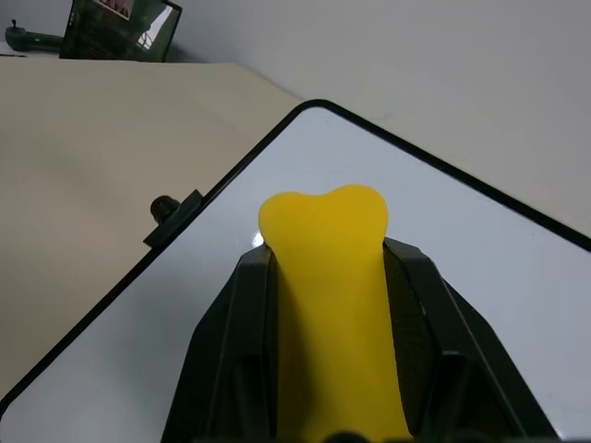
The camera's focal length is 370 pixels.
- Give me the depth of the spot at x=295, y=87.
- Somewhere near 67.7 centimeters.
- Give me the depth of the spot at x=568, y=391.
- Somewhere near 9.9 centimeters.
- Give me the depth of the spot at x=280, y=389.
- Somewhere near 8.3 centimeters.
- Give me the depth of the spot at x=276, y=160.
- Somewhere near 15.5 centimeters.
- Give me the depth of the spot at x=309, y=313.
- Somewhere near 8.9 centimeters.
- Give me the depth of the spot at x=211, y=197.
- Somewhere near 15.6 centimeters.
- Give the depth of the spot at x=574, y=262 relative to the camera.
- 11.1 centimeters from the camera.
- I need the actual distance from the spot at x=211, y=197 to the spot at x=568, y=391, not the on-screen one.
- It's about 13.6 centimeters.
